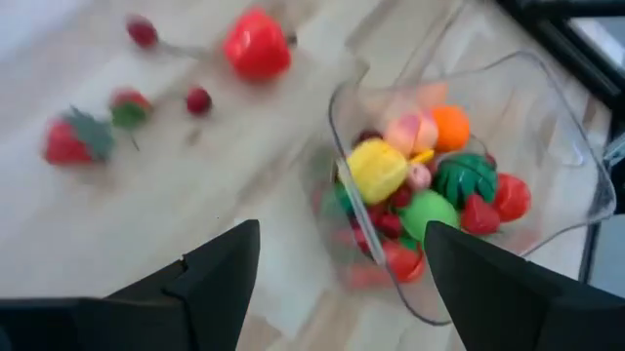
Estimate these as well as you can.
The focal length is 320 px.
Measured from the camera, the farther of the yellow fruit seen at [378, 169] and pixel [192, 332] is the yellow fruit seen at [378, 169].
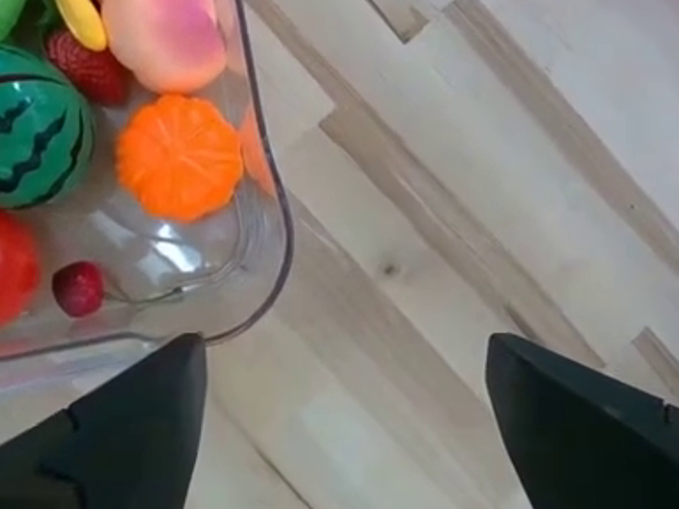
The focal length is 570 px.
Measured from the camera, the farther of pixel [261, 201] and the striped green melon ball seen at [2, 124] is pixel [261, 201].
